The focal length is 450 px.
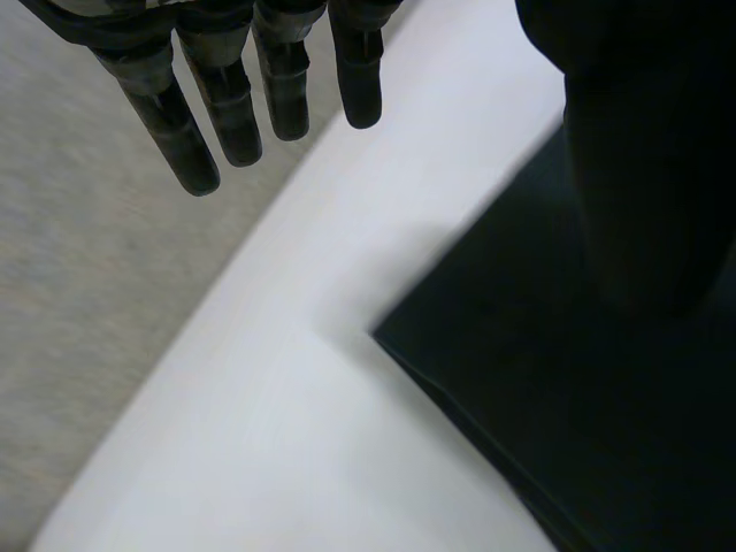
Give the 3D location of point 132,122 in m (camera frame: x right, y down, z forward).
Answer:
(-0.250, -0.167, 0.475)

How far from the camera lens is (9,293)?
45.2 centimetres

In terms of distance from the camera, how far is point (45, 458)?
49.3 centimetres

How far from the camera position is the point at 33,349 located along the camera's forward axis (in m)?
0.470

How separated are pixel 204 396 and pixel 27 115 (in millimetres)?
321

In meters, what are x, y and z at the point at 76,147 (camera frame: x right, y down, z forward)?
(-0.298, -0.135, 0.455)

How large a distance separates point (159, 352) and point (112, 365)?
1.98 inches

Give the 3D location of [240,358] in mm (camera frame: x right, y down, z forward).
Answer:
(-117, 72, 412)

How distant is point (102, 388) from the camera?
0.508 m

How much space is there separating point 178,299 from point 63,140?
0.656 ft

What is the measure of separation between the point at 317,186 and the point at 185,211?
158mm

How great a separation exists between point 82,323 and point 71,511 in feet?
0.649

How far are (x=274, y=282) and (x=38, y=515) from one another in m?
0.383

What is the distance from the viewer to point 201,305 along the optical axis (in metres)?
0.537

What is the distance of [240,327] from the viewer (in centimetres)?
44.3

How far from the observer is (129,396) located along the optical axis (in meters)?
0.522

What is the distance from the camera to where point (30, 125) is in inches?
17.11

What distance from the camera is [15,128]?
43.0 cm
